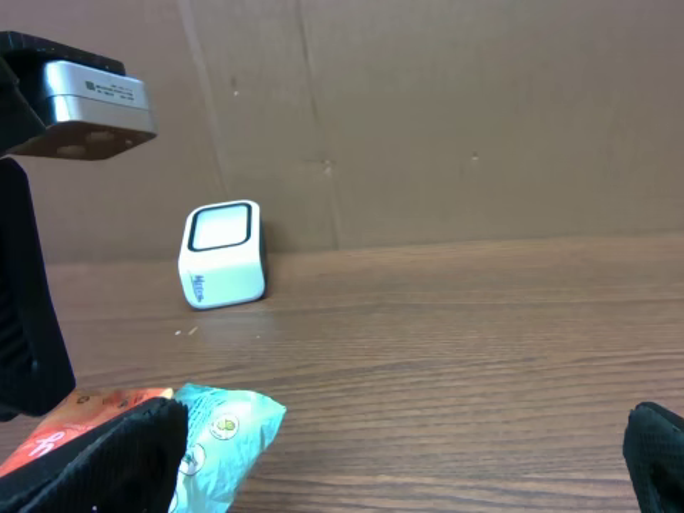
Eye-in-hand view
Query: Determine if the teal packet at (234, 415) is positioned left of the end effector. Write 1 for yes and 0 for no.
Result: 1
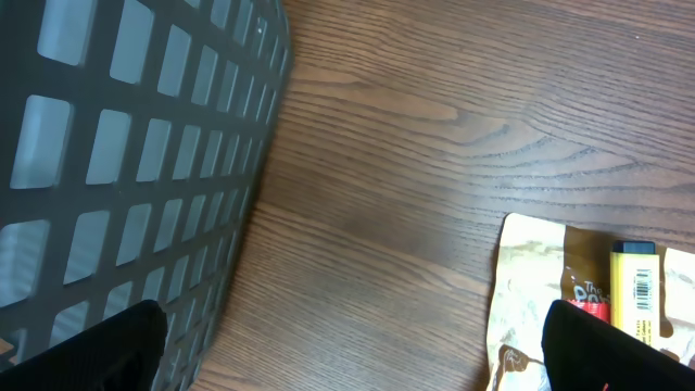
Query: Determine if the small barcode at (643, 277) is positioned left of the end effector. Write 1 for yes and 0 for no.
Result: 0
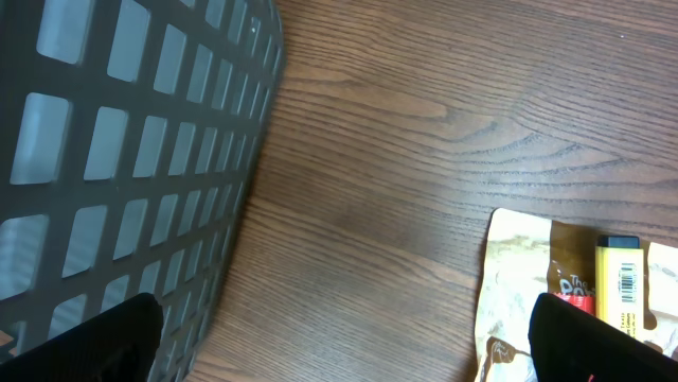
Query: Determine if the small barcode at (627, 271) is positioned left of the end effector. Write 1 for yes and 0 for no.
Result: 0
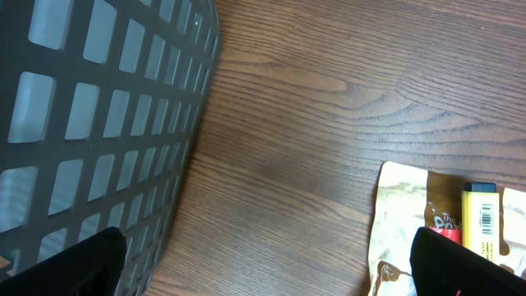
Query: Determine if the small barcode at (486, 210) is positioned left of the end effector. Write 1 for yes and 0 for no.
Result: 0
